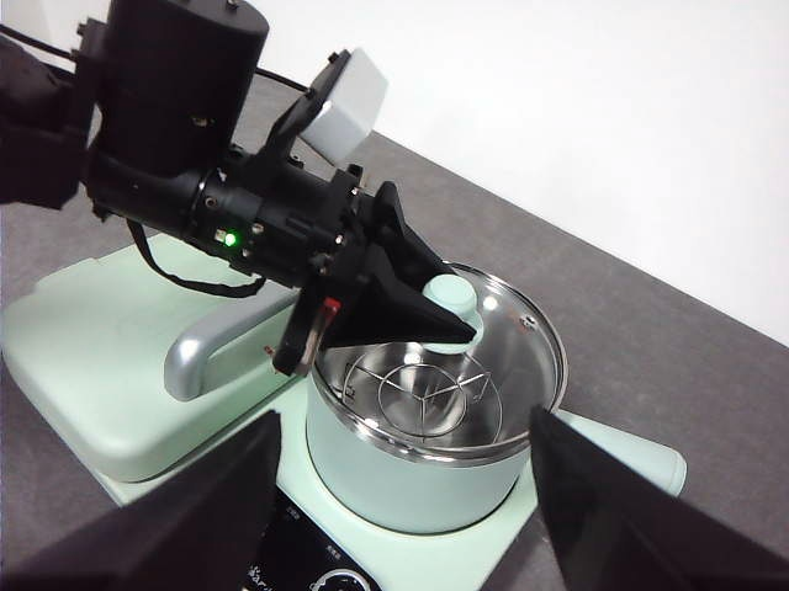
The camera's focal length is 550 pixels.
(1) If the lid located at (539, 323) is pushed straight away from the steamer located at (395, 473), which way does the lid located at (539, 323) slide in the image, right or left?
Solution: right
(2) If we keep only the pixel columns to the left of the steamer located at (395, 473)'s center, is the lid located at (539, 323)'s center kept?
Solution: no
